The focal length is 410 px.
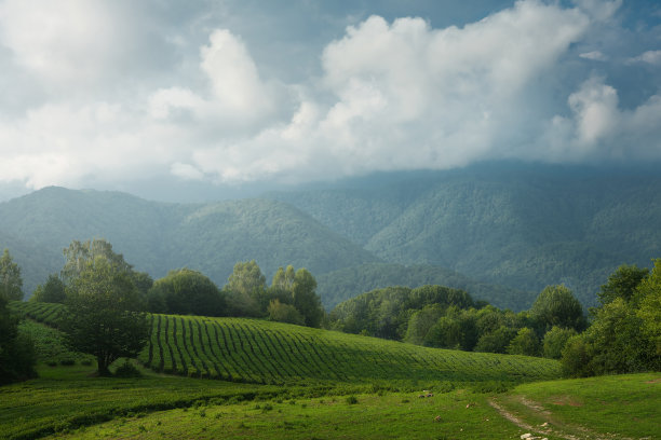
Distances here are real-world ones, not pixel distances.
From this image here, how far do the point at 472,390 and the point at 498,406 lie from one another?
6462 millimetres

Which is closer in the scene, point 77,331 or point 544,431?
point 544,431

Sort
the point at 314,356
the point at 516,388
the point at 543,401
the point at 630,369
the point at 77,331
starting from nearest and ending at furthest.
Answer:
1. the point at 543,401
2. the point at 516,388
3. the point at 630,369
4. the point at 77,331
5. the point at 314,356

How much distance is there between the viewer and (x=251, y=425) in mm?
23828

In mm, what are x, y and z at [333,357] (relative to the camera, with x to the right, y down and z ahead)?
(473, 24140, 71750)

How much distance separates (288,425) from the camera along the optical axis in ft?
76.9

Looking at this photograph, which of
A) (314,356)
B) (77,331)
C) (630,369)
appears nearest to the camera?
(630,369)

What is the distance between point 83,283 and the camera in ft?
226

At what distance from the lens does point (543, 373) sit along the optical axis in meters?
66.9

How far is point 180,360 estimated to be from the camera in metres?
58.8

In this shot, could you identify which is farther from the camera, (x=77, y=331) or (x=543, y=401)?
(x=77, y=331)

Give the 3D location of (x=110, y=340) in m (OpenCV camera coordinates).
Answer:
(-26.09, 14.30, 48.59)

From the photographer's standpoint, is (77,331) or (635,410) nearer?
(635,410)

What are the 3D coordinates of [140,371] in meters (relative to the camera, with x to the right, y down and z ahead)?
(-24.40, 19.53, 52.69)

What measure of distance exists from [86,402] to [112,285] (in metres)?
53.7

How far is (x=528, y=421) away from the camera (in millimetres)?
22391

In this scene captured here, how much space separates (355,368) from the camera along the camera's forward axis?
65.3 meters

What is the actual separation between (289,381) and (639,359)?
126 ft

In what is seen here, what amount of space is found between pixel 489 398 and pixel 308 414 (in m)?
13.1

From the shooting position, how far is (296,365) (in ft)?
212

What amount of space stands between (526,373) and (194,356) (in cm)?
5358

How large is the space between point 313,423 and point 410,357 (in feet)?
188

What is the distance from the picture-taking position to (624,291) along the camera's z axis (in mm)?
67500
